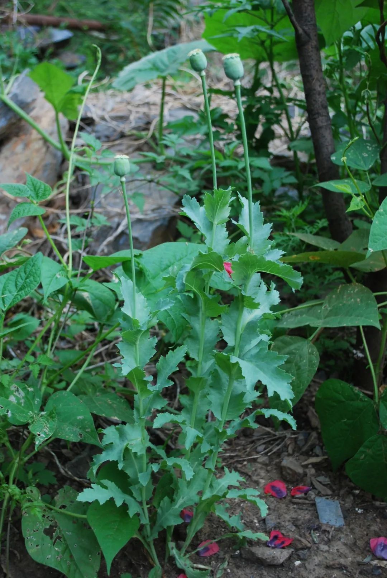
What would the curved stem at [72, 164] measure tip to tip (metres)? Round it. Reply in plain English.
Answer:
At full length, the curved stem at [72, 164] measures close to 0.4 m.
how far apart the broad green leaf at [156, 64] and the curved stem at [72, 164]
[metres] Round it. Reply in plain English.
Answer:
The real-world distance between the broad green leaf at [156, 64] and the curved stem at [72, 164] is approximately 0.5 m.
